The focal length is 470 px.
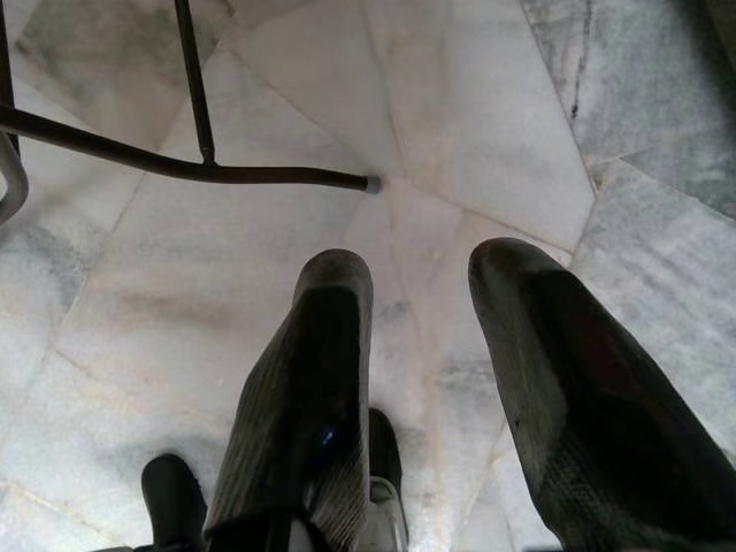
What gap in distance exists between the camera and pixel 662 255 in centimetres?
66.8

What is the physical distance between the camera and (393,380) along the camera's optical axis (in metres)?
0.654

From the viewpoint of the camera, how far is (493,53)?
2.391 ft

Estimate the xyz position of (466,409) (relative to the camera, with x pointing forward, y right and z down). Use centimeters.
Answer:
(64.2, 12.4, 19.2)

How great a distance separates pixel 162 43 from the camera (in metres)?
0.767

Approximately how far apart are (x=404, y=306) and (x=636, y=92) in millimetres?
483

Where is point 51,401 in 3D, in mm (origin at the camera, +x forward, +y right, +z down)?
(671, -481, 192)

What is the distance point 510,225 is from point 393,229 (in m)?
0.171

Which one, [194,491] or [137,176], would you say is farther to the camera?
[137,176]

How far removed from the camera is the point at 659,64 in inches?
28.03

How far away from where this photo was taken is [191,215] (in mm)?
703

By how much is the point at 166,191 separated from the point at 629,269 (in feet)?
2.303

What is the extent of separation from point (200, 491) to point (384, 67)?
2.256ft

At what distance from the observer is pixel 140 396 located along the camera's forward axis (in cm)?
66.3

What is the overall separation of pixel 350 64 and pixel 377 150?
156 mm

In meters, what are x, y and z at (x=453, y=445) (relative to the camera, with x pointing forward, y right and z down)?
(0.637, 0.106, 0.239)

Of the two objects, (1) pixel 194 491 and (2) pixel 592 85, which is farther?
(2) pixel 592 85

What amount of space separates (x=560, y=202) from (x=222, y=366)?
1.800 feet

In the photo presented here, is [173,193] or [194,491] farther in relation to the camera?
[173,193]

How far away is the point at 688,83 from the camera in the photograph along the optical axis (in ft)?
2.318

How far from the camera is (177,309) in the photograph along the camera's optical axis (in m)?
0.680
